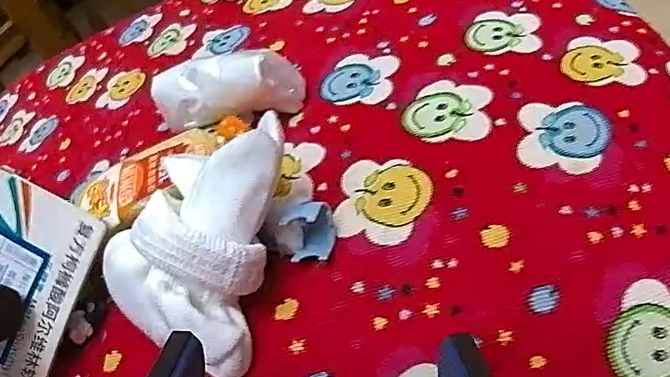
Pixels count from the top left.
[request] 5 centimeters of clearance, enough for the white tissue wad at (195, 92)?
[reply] Yes.
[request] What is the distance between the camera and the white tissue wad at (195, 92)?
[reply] 23.1 centimeters.
